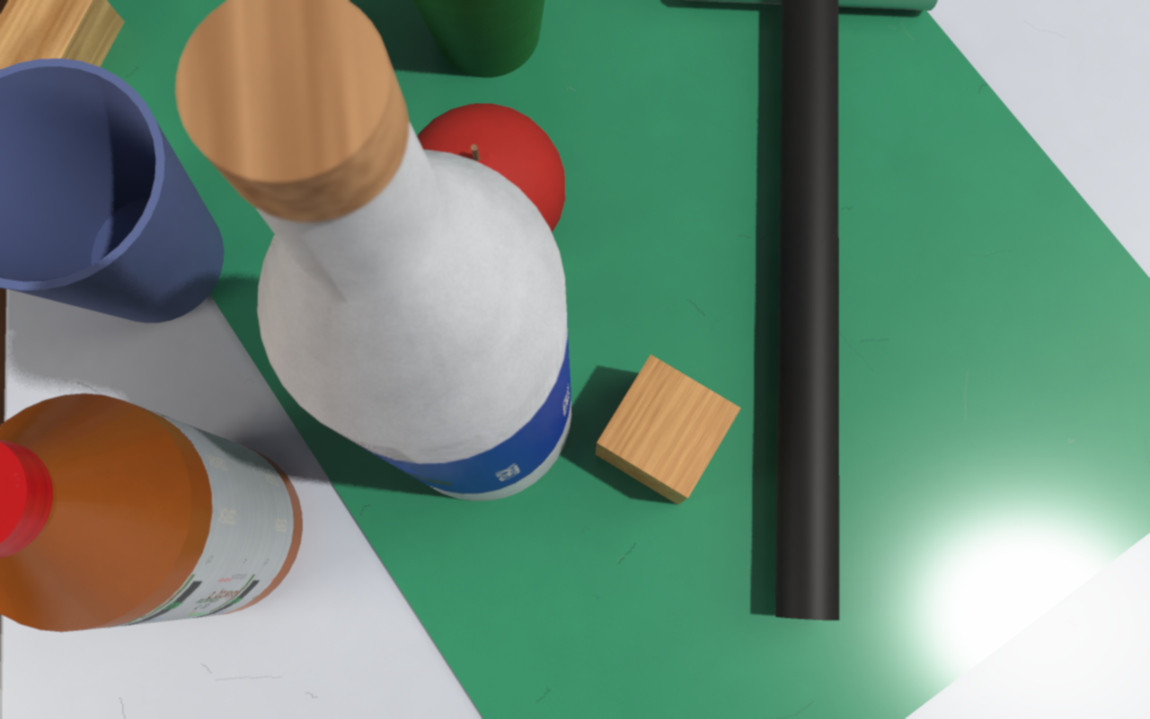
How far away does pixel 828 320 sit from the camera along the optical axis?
0.42 meters

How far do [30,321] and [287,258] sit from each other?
0.965 ft

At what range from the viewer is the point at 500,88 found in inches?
18.56

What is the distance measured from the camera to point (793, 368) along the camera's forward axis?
422mm

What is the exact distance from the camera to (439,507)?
0.43 m

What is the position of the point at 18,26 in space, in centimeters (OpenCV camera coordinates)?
(-23.7, -14.2, 44.9)

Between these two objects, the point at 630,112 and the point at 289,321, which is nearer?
the point at 289,321

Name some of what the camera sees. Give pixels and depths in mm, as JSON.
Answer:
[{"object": "bottle", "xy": [383, 252], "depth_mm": 183}]

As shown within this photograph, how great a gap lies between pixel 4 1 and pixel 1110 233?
1302mm

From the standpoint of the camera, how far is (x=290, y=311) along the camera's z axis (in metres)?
0.23

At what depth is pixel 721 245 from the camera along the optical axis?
1.497ft

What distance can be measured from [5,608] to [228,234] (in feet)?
0.67

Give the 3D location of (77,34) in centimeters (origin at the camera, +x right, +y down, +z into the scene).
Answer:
(-21.2, -13.9, 45.1)

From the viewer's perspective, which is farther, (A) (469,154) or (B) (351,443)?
(B) (351,443)

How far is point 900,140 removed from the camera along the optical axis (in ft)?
1.53

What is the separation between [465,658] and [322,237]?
0.29 metres

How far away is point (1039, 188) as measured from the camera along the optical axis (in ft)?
1.51

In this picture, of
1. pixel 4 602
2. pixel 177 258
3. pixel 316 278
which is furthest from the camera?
pixel 177 258
